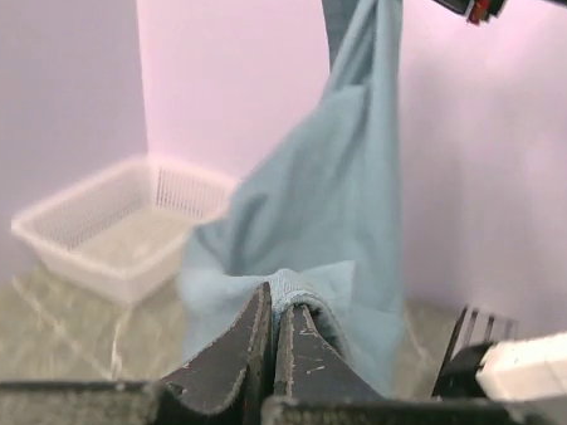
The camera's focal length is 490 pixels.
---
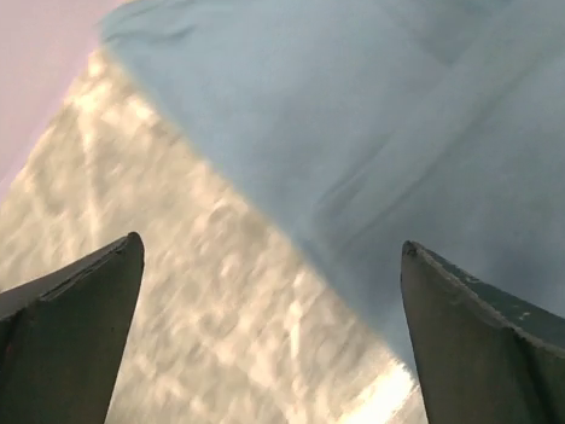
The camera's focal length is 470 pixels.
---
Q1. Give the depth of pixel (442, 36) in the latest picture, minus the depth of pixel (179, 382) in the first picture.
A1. 0.142 metres.

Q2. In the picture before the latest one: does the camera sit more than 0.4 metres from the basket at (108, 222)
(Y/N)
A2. Y.

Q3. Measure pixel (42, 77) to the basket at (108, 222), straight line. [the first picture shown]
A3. 0.304 metres.

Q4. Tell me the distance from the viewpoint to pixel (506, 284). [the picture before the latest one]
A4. 0.819 metres.

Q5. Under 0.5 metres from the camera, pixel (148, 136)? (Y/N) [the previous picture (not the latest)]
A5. N.

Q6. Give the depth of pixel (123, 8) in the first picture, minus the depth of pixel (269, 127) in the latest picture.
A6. 0.643 metres.

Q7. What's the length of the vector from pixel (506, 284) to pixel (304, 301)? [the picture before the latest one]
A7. 0.789 metres.

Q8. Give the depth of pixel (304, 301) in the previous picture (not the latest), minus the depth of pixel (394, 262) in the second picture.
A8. -0.087 metres.

